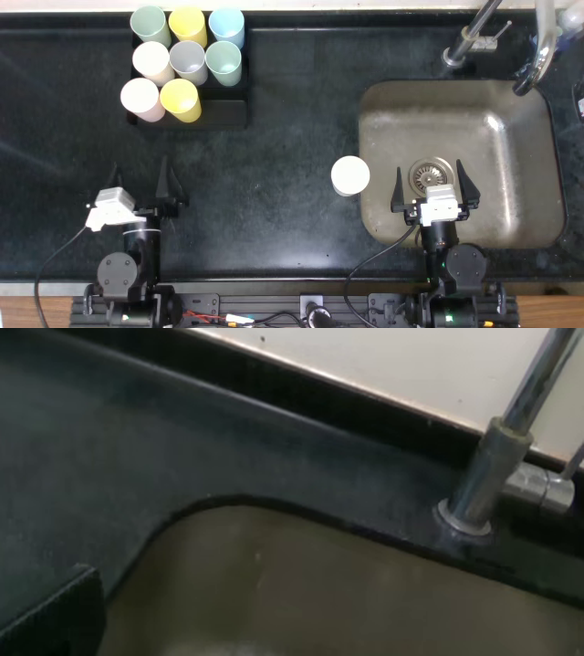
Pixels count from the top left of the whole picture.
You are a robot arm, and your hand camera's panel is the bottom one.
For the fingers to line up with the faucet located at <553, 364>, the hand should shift 14.4 centimetres to the right.
